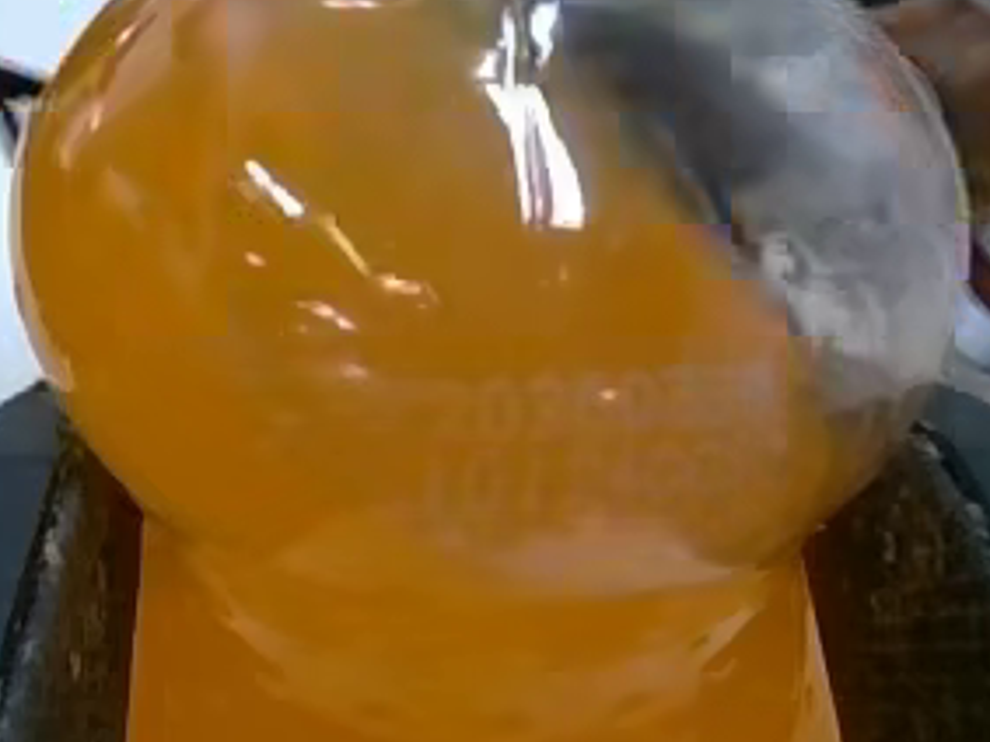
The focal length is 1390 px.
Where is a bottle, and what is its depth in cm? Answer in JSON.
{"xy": [491, 218], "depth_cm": 7.0}
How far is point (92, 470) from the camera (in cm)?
8.3
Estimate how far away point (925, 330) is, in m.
0.077
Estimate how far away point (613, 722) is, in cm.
8.4
